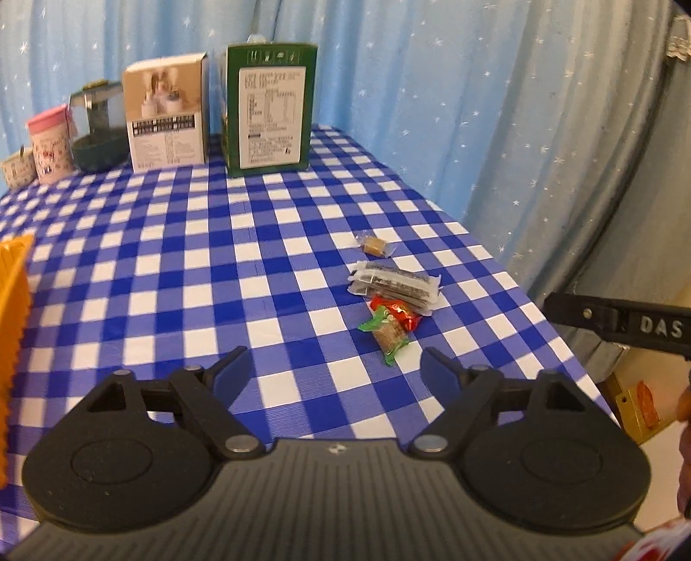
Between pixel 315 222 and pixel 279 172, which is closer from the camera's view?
pixel 315 222

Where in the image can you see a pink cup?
(50, 145)

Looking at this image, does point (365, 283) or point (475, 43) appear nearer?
point (365, 283)

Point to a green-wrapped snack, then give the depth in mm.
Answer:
(388,335), 256 mm

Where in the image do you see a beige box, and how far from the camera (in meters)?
(166, 116), 0.426 meters

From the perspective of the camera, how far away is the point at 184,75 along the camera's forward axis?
39.2 centimetres

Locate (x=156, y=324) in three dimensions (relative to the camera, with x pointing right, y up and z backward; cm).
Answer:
(-16.2, -4.6, -25.5)

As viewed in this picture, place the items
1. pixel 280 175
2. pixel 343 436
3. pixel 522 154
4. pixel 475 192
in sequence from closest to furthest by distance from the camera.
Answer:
1. pixel 343 436
2. pixel 280 175
3. pixel 522 154
4. pixel 475 192

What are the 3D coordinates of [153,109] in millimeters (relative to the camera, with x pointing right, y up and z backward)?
(-297, 264, -410)

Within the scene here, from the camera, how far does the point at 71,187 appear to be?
1.369 ft

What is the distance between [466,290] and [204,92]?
49.1cm

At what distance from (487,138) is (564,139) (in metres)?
0.259

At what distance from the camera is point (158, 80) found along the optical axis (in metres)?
0.382

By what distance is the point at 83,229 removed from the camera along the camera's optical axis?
0.332m

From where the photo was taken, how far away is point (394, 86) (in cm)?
71.1

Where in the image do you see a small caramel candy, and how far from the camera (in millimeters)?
(374, 245), 362 millimeters

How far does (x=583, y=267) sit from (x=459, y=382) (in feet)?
4.223

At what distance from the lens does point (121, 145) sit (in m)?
0.464

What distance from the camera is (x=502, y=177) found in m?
0.871

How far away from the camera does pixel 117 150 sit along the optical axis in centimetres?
46.3

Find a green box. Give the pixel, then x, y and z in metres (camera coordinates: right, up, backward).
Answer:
[269,108], at (-0.096, 0.236, -0.412)

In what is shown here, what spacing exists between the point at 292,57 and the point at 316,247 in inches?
10.70

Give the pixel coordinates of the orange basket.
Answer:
[13,302]
